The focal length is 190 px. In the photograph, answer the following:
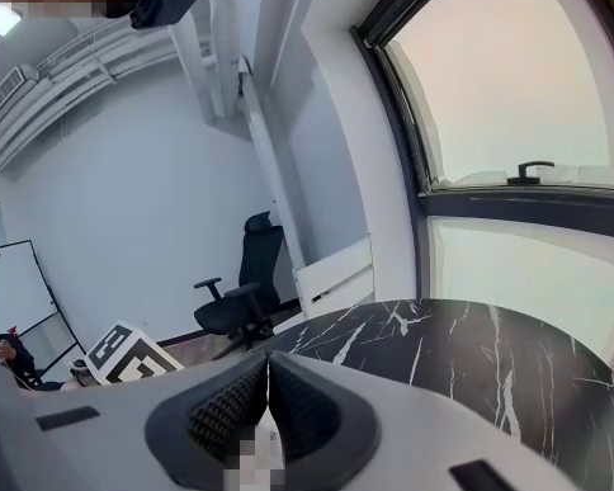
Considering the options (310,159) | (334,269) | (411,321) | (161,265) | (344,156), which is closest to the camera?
(411,321)

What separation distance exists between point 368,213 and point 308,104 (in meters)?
0.652

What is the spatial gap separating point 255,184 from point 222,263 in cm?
81.6

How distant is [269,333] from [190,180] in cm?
157.7

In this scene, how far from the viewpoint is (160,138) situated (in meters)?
1.389

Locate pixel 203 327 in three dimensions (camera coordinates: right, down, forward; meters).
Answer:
(-0.717, 0.582, 1.147)

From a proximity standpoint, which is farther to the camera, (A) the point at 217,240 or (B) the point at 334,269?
(A) the point at 217,240

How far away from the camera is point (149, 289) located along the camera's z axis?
1510mm

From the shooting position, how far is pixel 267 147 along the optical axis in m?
1.247

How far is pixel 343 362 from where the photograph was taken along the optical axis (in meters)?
0.349

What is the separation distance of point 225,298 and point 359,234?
44.81 inches

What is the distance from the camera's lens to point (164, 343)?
160.4cm

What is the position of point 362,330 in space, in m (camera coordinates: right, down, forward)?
(0.136, 0.198, 0.431)

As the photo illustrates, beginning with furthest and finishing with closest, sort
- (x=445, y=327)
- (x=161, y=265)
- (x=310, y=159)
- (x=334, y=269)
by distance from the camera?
(x=161, y=265) → (x=310, y=159) → (x=334, y=269) → (x=445, y=327)

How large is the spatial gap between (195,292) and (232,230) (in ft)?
2.422

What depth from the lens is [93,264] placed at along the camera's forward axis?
1266 mm

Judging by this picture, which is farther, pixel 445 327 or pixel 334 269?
pixel 334 269

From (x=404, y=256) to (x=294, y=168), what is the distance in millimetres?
1026

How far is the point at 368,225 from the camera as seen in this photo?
812 millimetres

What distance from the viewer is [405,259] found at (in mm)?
915

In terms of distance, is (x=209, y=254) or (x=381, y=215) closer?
(x=381, y=215)

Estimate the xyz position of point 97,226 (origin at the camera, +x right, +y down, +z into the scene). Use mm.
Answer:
(-2094, -257, 1258)

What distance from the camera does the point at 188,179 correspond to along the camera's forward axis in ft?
5.015
